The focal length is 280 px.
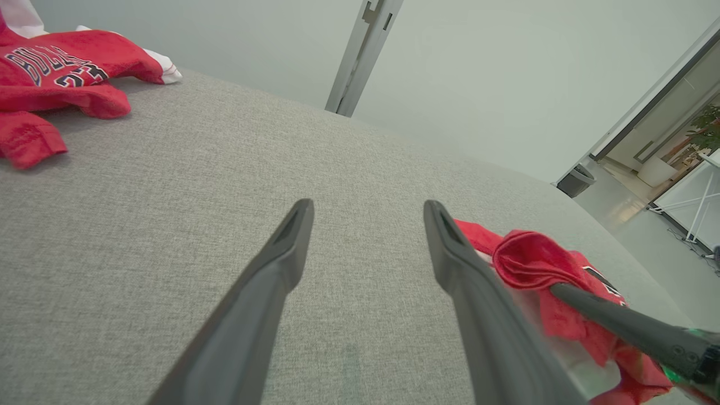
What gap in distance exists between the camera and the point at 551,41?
27.89 inches

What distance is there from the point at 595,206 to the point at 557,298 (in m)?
2.587

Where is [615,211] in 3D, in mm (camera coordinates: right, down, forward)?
(2154, 148, 2234)

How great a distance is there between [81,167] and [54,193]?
2.5 centimetres

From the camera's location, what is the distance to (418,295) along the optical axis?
0.210 m

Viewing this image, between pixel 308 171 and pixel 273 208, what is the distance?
2.43 inches

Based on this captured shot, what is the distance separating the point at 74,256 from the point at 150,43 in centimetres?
57.1

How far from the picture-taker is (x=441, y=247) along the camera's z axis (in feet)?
0.269

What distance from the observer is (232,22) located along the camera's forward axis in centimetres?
53.2

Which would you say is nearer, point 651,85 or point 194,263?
point 194,263

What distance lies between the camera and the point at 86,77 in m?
0.202

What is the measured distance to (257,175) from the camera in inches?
9.05

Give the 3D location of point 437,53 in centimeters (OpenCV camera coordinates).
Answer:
(19.2, -34.6, 66.8)

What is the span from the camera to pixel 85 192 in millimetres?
162

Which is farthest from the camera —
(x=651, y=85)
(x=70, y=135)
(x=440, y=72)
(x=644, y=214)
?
(x=644, y=214)

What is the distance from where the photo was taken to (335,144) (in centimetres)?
32.3

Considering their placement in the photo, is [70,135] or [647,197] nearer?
[70,135]

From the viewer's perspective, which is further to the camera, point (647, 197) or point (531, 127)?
point (647, 197)

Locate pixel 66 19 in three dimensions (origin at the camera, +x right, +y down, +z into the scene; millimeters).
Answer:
(-542, -322, 463)

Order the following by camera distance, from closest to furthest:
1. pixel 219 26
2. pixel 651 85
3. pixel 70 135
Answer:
pixel 70 135 < pixel 219 26 < pixel 651 85

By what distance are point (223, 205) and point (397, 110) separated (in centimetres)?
63.5

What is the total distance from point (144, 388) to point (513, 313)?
0.503 ft

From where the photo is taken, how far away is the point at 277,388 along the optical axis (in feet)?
0.446
